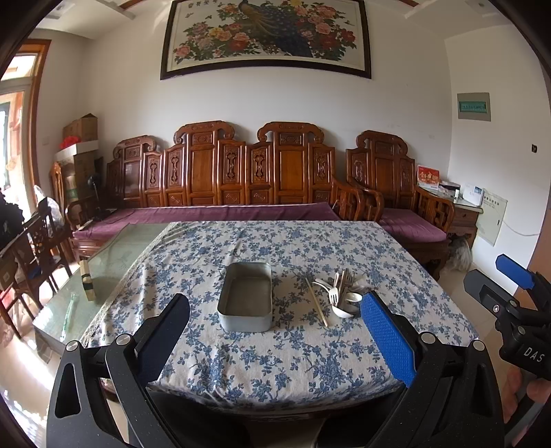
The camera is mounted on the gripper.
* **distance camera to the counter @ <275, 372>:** 0.350 meters
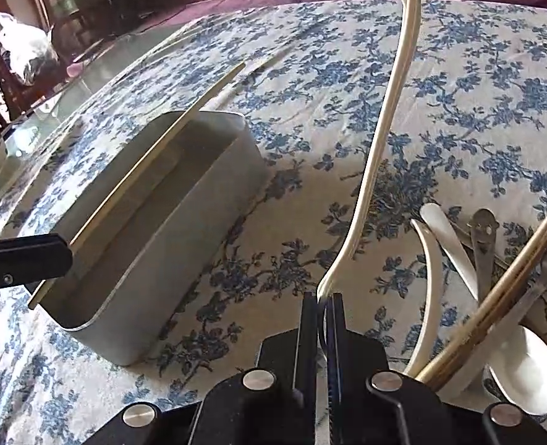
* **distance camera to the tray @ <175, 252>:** 0.249 meters
